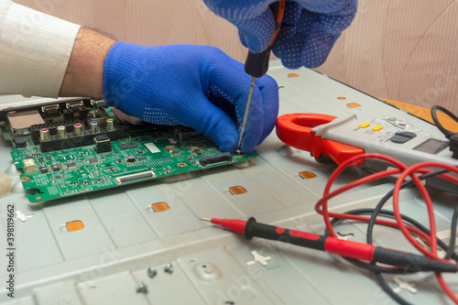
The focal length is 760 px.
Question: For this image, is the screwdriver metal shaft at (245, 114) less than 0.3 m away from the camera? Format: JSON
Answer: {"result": false}

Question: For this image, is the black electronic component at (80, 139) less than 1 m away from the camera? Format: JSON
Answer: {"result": true}

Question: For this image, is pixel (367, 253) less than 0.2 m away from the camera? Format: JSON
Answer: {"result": false}

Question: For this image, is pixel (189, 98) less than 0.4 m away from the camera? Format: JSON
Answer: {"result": false}

